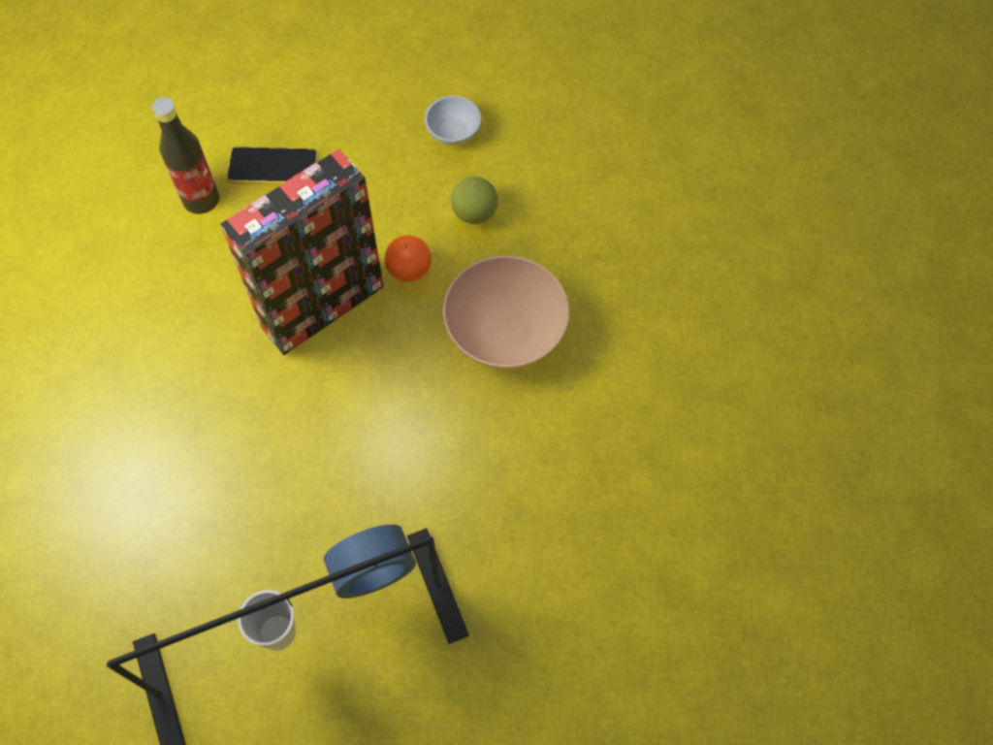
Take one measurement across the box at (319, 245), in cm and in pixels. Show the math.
True size ≈ 19.9 cm
Opposite edges: (247, 292), (370, 214)
Size in pixels = √((370 - 247)² + (292 - 214)²) = 146 px
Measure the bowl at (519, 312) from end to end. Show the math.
True size ≈ 18.5 cm
Opposite edges: (443, 312), (568, 312)
Size in pixels = 568 - 443 = 125 px
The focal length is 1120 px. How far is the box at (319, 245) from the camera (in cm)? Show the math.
Depth = focal length · true size / size in pixels = 1120 · 19.9 / 146 = 152.7 cm
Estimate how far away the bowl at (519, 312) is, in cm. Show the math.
Depth = focal length · true size / size in pixels = 1120 · 18.5 / 125 = 165.8 cm
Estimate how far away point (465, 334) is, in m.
1.68
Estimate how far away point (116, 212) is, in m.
1.79
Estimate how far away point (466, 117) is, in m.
1.86
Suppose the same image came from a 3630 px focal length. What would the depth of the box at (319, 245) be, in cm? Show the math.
Depth = focal length · true size / size in pixels = 3630 · 19.9 / 146 = 494.8 cm
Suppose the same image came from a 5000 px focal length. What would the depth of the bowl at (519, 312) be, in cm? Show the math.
Depth = focal length · true size / size in pixels = 5000 · 18.5 / 125 = 740.0 cm
